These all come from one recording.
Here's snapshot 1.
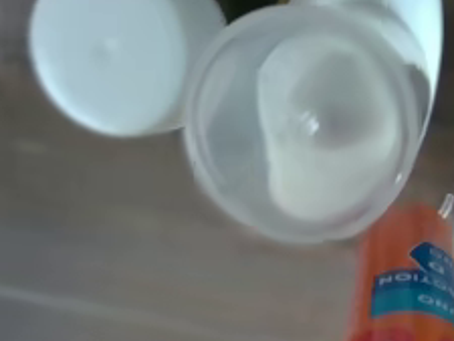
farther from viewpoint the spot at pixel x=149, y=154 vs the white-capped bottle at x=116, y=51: the spot at pixel x=149, y=154
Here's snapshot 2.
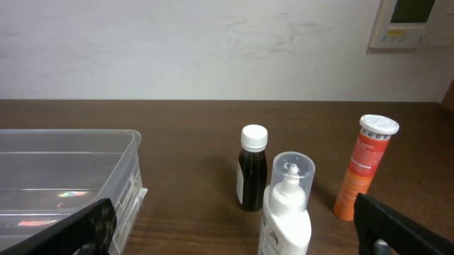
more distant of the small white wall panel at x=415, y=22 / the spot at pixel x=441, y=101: the spot at pixel x=441, y=101
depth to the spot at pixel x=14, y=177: 12.6 inches
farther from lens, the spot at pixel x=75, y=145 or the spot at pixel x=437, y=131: the spot at pixel x=437, y=131
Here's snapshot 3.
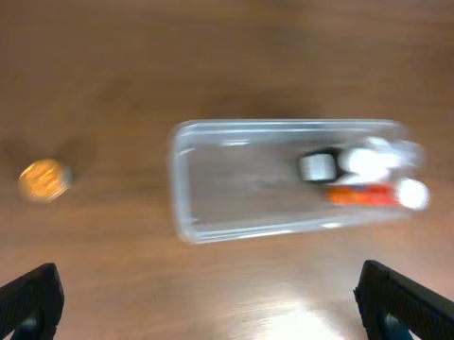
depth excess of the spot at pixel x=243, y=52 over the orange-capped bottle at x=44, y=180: 6.2 inches
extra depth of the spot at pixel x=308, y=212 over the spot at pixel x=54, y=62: 4.0 inches
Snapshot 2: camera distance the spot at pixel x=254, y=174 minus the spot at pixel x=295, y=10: -9.6 inches
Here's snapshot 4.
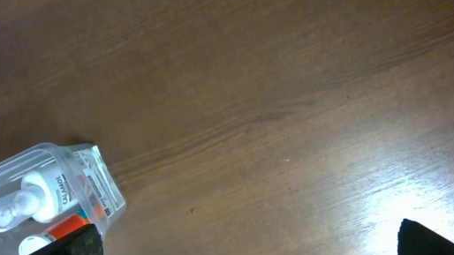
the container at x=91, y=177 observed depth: 14.2 inches
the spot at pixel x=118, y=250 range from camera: 16.9 inches
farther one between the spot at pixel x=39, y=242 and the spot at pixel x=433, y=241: the spot at pixel x=39, y=242
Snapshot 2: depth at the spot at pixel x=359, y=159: 9.8 inches
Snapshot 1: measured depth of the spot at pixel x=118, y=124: 4.7 inches
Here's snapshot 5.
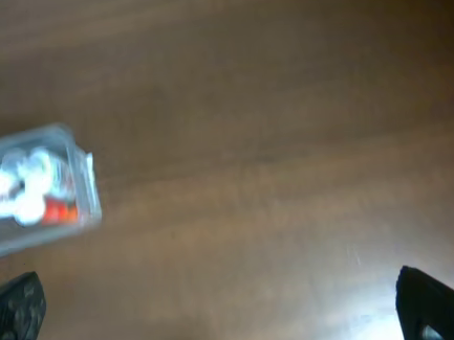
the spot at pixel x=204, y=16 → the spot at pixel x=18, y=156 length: 14.3 inches
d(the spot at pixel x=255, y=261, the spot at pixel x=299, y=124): 8.4 inches
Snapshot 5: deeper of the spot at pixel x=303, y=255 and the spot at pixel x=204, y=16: the spot at pixel x=204, y=16
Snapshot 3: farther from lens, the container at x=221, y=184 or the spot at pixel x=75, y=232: the container at x=221, y=184
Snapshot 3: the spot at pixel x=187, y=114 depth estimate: 17.2 inches
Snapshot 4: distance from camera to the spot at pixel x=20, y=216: 12.0 inches
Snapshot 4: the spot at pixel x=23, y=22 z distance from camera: 16.1 inches
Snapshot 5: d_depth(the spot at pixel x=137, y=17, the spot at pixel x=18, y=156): 5.6 inches
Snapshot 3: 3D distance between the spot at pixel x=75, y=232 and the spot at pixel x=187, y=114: 8.4 inches
